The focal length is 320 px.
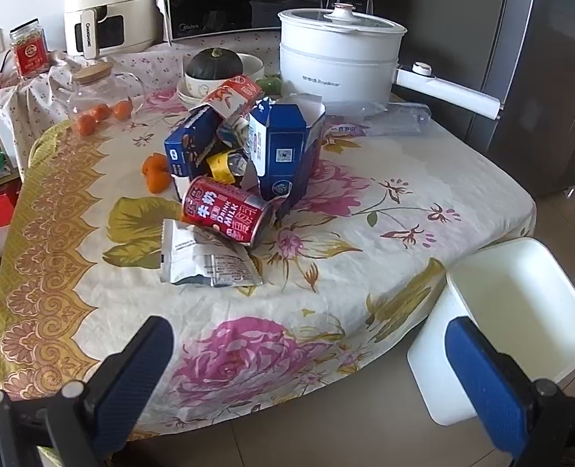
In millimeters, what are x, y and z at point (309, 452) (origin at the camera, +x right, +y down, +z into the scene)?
(31, 364, 445)

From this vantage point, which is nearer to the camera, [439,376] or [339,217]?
[339,217]

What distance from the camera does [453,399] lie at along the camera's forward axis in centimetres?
39.5

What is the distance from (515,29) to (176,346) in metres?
0.733

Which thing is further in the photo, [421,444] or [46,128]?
[46,128]

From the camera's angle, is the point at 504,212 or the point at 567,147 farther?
the point at 567,147

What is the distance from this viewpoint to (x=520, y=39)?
0.406 metres

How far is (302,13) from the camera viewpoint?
0.502 m

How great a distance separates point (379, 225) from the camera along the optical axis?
1.196ft

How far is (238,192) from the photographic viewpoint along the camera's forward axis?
12.66 inches

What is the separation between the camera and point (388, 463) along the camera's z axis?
42.4cm

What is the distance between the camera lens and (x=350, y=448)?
1.470 feet

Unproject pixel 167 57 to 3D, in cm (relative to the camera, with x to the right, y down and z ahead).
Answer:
(-27.0, -38.3, 59.9)

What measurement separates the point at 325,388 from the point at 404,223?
0.335 meters

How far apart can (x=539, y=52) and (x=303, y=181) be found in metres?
0.575

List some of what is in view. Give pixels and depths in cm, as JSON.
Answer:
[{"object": "table", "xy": [400, 233], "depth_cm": 35.5}, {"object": "glossy red metal can", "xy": [226, 211], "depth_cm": 31.0}, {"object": "half-hidden yellow wrapper", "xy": [221, 162], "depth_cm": 35.4}, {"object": "blue carton", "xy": [288, 149], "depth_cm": 30.6}, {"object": "pot", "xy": [340, 56], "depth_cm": 45.0}, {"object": "crinkled foil-like wrapper", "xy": [206, 259], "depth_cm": 29.7}]

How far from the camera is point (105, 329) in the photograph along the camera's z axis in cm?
26.5

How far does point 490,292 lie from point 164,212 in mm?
545
